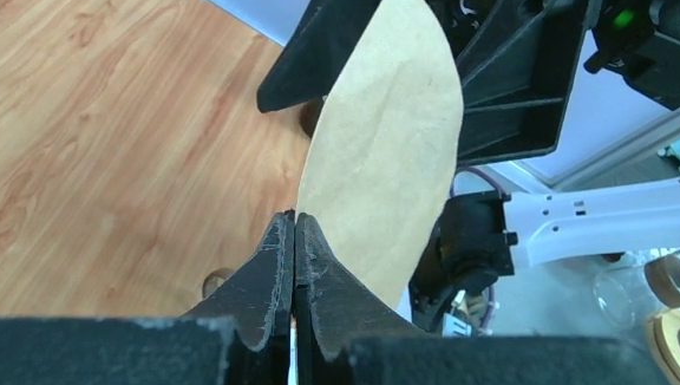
Could you estimate how far pixel (x=547, y=280) is from the camera?
760 millimeters
Could you estimate how far pixel (x=256, y=56) is from the camera?
666 millimeters
Could you estimate how far pixel (x=537, y=184) is from the camera?
859 millimeters
